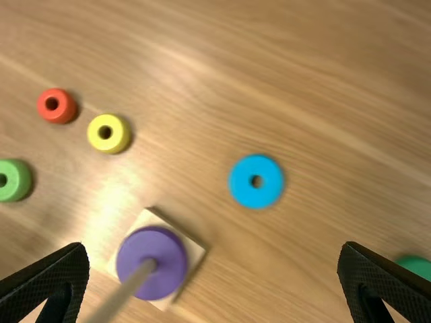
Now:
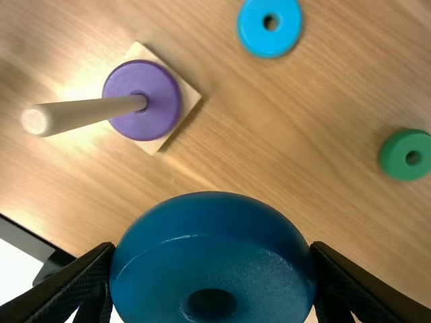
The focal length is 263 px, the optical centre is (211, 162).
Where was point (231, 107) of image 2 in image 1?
[234, 253]
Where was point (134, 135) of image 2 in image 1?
[146, 296]
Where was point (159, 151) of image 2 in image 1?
[170, 304]
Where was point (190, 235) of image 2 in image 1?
moved
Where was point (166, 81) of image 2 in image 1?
[172, 244]
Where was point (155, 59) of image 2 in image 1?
[162, 222]
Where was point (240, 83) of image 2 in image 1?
[239, 231]
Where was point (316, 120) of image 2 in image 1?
[316, 256]
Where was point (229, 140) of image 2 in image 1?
[236, 285]
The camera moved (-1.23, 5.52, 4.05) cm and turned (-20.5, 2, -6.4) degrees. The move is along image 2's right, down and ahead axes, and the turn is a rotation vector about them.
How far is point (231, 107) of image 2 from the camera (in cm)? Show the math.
Match in image 1: (234, 253)
Lens distortion: small
With the camera's turn undone = (234, 253) rotated by (20.5, -2, 6.4) degrees = (219, 157)
Parallax in y = 157 - 107 = 50 px
Pixels from centre = 157 - 162 = -5 px
Depth = (focal length · move down - pixels from centre · move ahead) / parallax = (263 · 5.52 - (-5) · 4.05) / 50 = (1451.76 - (-20.25)) / 50 = 1472.01 / 50 = 29.4 cm
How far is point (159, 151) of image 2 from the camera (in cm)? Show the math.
Match in image 1: (170, 304)
Lens distortion: small
With the camera's turn undone = (170, 304) rotated by (20.5, -2, 6.4) degrees = (156, 194)
Parallax in y = 194 - 151 = 43 px
Pixels from centre = 194 - 162 = 32 px
Depth = (focal length · move down - pixels from centre · move ahead) / parallax = (263 · 5.52 - 32 · 4.05) / 43 = (1451.76 - 129.6) / 43 = 1322.16 / 43 = 30.7 cm
